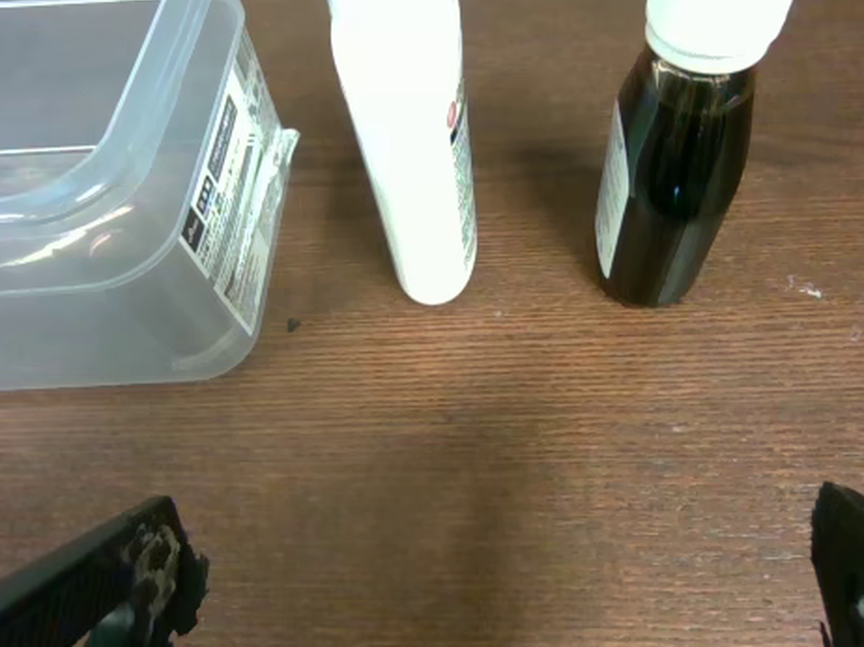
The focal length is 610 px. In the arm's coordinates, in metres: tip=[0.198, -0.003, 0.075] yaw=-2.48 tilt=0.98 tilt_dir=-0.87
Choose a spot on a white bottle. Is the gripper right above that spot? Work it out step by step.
White bottle: pixel (397, 23)
Going straight down, the gripper lands at: (490, 594)
Offset right in the picture ≈ -0.016 m
Offset up in the picture ≈ 0.099 m
Picture right, in the arm's axes = (cos(yaw), sin(yaw)) = (cos(-2.48), sin(-2.48)) = (-0.789, -0.614)
Picture up, in the arm's axes = (-sin(yaw), cos(yaw)) = (0.614, -0.789)
Move = offset right · picture right + offset up · picture up = -0.016 · (-0.789, -0.614) + 0.099 · (0.614, -0.789) = (0.073, -0.068) m
Target = tip + move = (0.198, -0.003) + (0.073, -0.068) = (0.271, -0.071) m
Distance to move = √(0.073² + (-0.068)²) = 0.100 m
Lined up (within 0.02 m)? 0.100 ≥ 0.02, so no
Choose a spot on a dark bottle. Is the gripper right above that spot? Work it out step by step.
Dark bottle: pixel (685, 103)
Going straight down, the gripper lands at: (490, 594)
Offset right in the picture ≈ 0.050 m
Offset up in the picture ≈ 0.098 m
Picture right, in the arm's axes = (cos(yaw), sin(yaw)) = (cos(-2.48), sin(-2.48)) = (-0.789, -0.614)
Picture up, in the arm's axes = (-sin(yaw), cos(yaw)) = (0.614, -0.789)
Move = offset right · picture right + offset up · picture up = 0.050 · (-0.789, -0.614) + 0.098 · (0.614, -0.789) = (0.021, -0.108) m
Target = tip + move = (0.198, -0.003) + (0.021, -0.108) = (0.219, -0.111) m
Distance to move = √(0.021² + (-0.108)²) = 0.110 m
Lined up (within 0.02 m)? 0.110 ≥ 0.02, so no
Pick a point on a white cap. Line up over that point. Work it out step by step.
White cap: pixel (717, 12)
Going straight down, the gripper lands at: (490, 594)
Offset right in the picture ≈ 0.051 m
Offset up in the picture ≈ 0.100 m
Picture right, in the arm's axes = (cos(yaw), sin(yaw)) = (cos(-2.48), sin(-2.48)) = (-0.789, -0.614)
Picture up, in the arm's axes = (-sin(yaw), cos(yaw)) = (0.614, -0.789)
Move = offset right · picture right + offset up · picture up = 0.051 · (-0.789, -0.614) + 0.100 · (0.614, -0.789) = (0.021, -0.110) m
Target = tip + move = (0.198, -0.003) + (0.021, -0.110) = (0.219, -0.113) m
Distance to move = √(0.021² + (-0.110)²) = 0.112 m
Already lined up (within 0.02 m)? 0.112 ≥ 0.02, so no
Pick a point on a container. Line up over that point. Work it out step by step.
Container: pixel (40, 79)
Going straight down, the gripper lands at: (490, 594)
Offset right in the picture ≈ -0.177 m
Offset up in the picture ≈ 0.181 m
Picture right, in the arm's axes = (cos(yaw), sin(yaw)) = (cos(-2.48), sin(-2.48)) = (-0.789, -0.614)
Picture up, in the arm's axes = (-sin(yaw), cos(yaw)) = (0.614, -0.789)
Move = offset right · picture right + offset up · picture up = -0.177 · (-0.789, -0.614) + 0.181 · (0.614, -0.789) = (0.251, -0.034) m
Target = tip + move = (0.198, -0.003) + (0.251, -0.034) = (0.449, -0.037) m
Distance to move = √(0.251² + (-0.034)²) = 0.253 m
Already lined up (within 0.02 m)? 0.253 ≥ 0.02, so no
